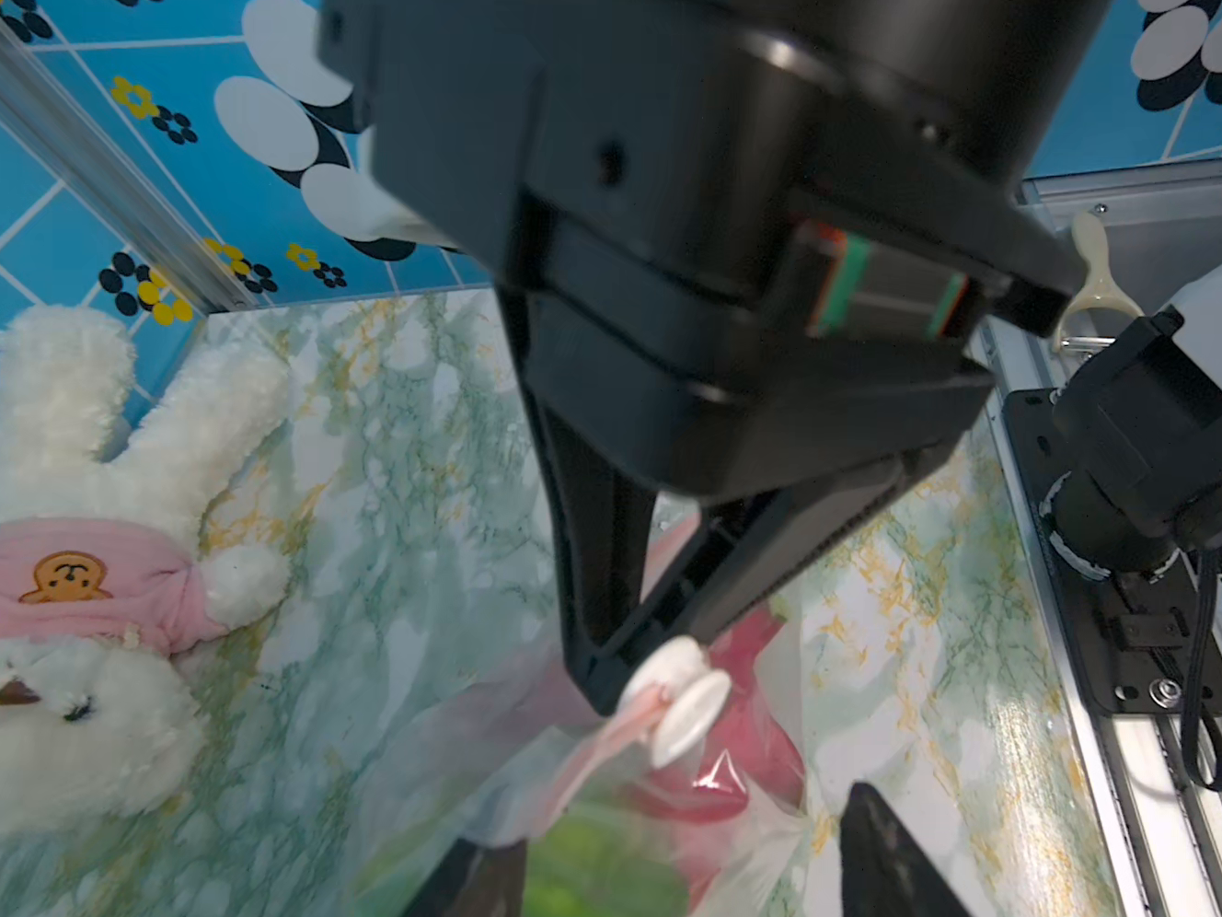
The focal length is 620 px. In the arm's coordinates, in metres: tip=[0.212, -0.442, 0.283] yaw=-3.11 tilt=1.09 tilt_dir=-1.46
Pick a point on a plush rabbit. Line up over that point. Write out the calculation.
Plush rabbit: pixel (37, 725)
Where the gripper would land: (756, 894)
Gap right in the picture ≈ -0.368 m
Gap up in the picture ≈ 0.070 m
Picture right, in the arm's axes = (cos(yaw), sin(yaw)) = (cos(-3.11), sin(-3.11)) = (-1.000, -0.032)
Picture up, in the arm's axes = (-sin(yaw), cos(yaw)) = (0.032, -1.000)
Move = gap right · picture right + gap up · picture up = -0.368 · (-1.000, -0.032) + 0.070 · (0.032, -1.000) = (0.370, -0.058) m
Target = tip + move = (0.212, -0.442) + (0.370, -0.058) = (0.582, -0.500) m
Distance to move = √(0.370² + (-0.058)²) = 0.375 m
Lined up already (within 0.02 m)? 0.375 ≥ 0.02, so no
